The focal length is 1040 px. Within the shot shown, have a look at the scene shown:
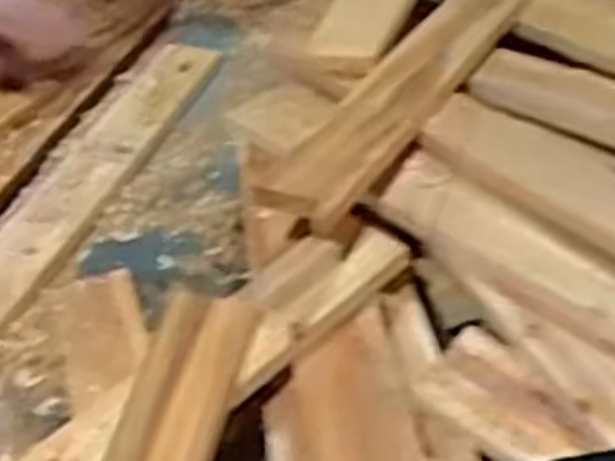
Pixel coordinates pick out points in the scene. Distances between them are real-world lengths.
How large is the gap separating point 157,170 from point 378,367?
1.131 feet

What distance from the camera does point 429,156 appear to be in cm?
72.6

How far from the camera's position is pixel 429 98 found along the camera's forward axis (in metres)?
0.76

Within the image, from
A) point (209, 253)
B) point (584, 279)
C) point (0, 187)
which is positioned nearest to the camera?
point (584, 279)

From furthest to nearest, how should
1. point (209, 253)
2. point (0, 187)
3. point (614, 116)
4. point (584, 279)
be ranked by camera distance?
point (0, 187)
point (209, 253)
point (614, 116)
point (584, 279)

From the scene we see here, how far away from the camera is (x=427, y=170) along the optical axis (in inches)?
28.13

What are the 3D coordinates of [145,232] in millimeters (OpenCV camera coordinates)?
(-131, 1, 849)

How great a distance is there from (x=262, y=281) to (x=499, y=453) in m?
0.18

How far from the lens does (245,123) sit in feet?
2.57

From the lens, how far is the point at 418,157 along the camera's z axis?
0.73 metres

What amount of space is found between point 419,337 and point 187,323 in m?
0.14

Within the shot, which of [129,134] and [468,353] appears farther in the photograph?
[129,134]

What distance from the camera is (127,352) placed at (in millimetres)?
732

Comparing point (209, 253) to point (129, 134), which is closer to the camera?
point (209, 253)

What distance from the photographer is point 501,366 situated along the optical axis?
61.2 cm

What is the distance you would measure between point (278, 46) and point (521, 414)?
38.4 cm

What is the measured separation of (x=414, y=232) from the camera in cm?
68.9

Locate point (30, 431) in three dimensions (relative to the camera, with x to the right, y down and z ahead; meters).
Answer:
(-0.181, 0.131, 0.703)

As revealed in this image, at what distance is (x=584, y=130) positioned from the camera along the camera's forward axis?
0.73 m

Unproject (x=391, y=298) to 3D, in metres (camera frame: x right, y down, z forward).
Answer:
(0.055, 0.044, 0.686)

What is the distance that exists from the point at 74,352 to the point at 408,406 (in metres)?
0.25

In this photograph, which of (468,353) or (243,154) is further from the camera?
(243,154)

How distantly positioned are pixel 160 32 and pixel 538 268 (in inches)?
23.06
